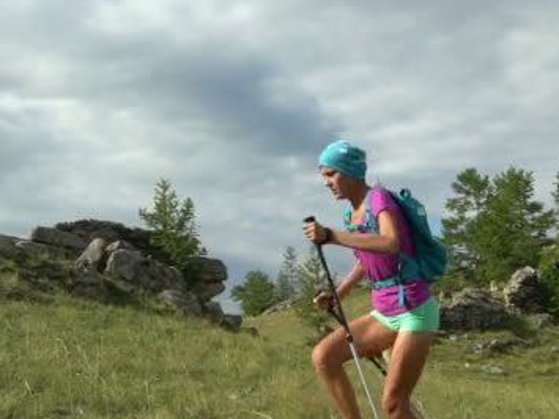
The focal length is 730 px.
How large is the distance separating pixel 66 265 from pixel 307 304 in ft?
85.4

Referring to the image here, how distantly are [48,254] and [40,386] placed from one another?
71.0 feet

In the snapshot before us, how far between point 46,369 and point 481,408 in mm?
6108

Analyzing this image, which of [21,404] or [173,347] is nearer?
[21,404]

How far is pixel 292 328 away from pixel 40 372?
47455 millimetres

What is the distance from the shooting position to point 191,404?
28.2ft

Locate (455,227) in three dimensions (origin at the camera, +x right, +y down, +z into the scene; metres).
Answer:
(16.28, 1.69, 67.78)

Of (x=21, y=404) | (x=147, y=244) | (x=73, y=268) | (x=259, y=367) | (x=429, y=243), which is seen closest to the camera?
(x=429, y=243)

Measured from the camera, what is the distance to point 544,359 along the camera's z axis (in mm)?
43243

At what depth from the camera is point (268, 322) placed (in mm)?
63176

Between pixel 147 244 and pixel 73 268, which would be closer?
pixel 73 268

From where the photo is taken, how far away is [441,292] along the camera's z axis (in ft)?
198

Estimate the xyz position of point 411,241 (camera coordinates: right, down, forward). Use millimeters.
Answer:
(934, 229, 5183)

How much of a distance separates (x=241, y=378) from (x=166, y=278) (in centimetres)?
1891

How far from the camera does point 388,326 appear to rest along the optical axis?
5.34 m

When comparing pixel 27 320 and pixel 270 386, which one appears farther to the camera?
pixel 27 320

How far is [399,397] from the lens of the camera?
5.04 meters

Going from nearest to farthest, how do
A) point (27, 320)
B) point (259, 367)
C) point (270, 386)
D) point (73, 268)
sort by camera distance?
1. point (270, 386)
2. point (259, 367)
3. point (27, 320)
4. point (73, 268)

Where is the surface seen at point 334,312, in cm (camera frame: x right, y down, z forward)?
(44, 82, 579)

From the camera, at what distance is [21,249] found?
2821cm

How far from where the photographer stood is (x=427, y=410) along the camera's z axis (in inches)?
379

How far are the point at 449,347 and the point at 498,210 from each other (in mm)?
24010

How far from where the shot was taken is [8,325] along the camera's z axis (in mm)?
14483
